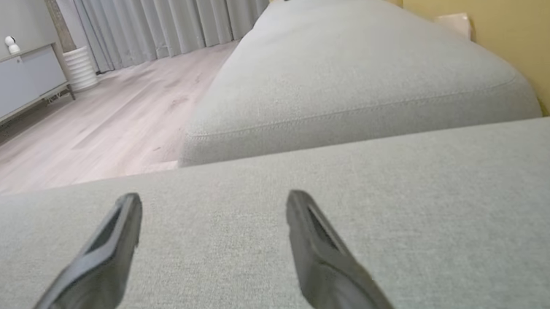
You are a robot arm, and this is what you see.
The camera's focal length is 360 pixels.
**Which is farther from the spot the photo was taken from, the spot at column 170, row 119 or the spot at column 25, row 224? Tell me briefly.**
Probably the spot at column 170, row 119.

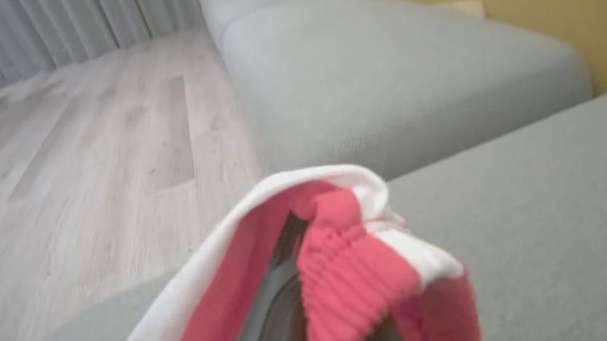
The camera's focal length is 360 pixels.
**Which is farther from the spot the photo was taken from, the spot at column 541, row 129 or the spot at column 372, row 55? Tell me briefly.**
Probably the spot at column 372, row 55.

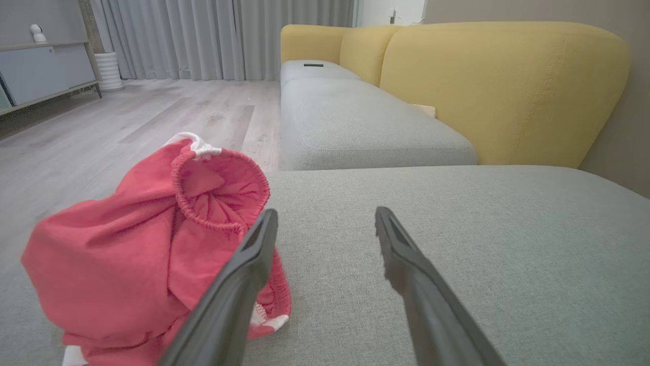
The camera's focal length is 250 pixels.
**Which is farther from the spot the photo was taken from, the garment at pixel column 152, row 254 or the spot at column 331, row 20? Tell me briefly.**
Probably the spot at column 331, row 20.

